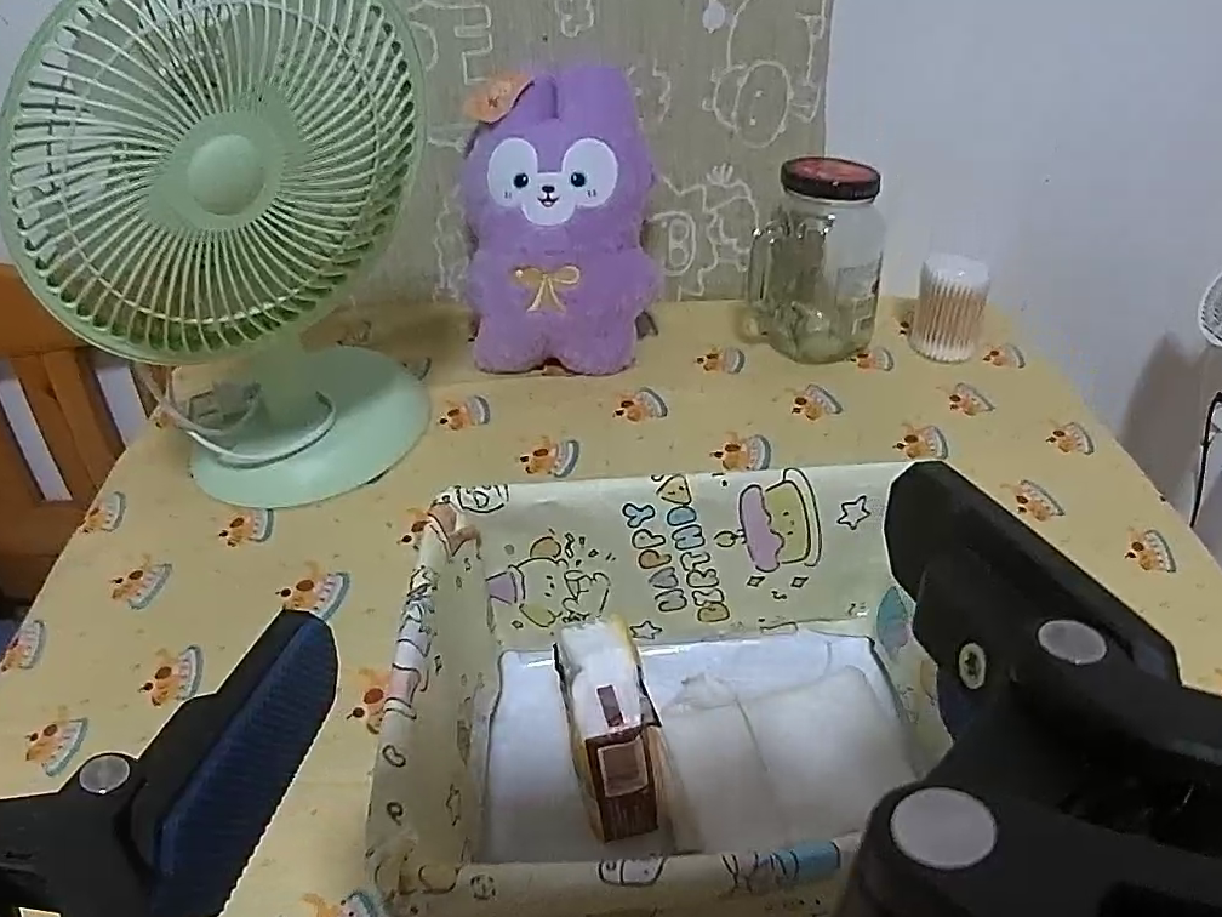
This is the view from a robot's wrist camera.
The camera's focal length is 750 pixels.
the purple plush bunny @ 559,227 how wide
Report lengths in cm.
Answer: 12.7 centimeters.
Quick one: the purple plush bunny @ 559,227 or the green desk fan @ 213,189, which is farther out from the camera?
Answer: The purple plush bunny.
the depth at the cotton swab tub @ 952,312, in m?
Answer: 0.534 meters.
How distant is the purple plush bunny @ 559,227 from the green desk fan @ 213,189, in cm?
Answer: 25.7 centimeters.
